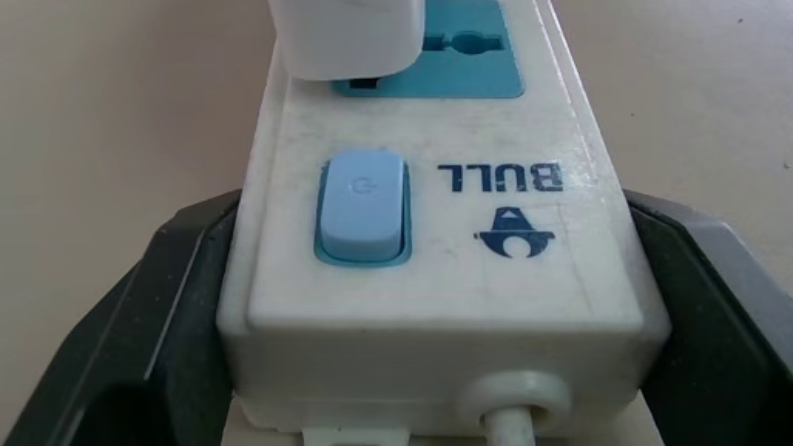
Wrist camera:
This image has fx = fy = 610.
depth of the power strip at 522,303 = 3 inches
